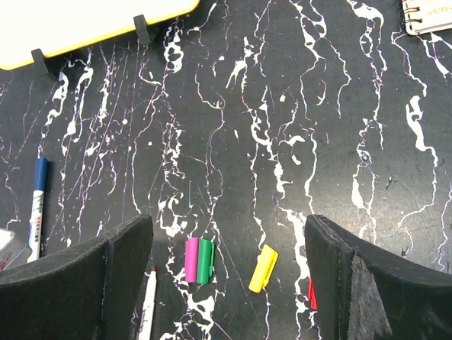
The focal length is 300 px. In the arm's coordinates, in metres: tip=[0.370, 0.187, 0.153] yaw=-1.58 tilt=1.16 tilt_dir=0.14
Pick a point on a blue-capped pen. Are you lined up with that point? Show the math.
Blue-capped pen: at (36, 199)
Spot straight below the gripper: (279, 240)
Gap right in the image ≈ -0.289 m
Gap up in the image ≈ 0.055 m
Image right, in the arm's axes = (cos(yaw), sin(yaw)) = (cos(-1.58), sin(-1.58)) = (-0.009, -1.000)
Image up, in the arm's axes = (-sin(yaw), cos(yaw)) = (1.000, -0.009)
Move = gap right * image right + gap up * image up = -0.289 * (-0.009, -1.000) + 0.055 * (1.000, -0.009) = (0.058, 0.289) m
Target = tip + move = (0.370, 0.187) + (0.058, 0.289) = (0.428, 0.476) m
Distance to move = sqrt(0.058^2 + 0.289^2) = 0.295 m
Lined up (within 0.02 m)? 0.295 >= 0.02, so no
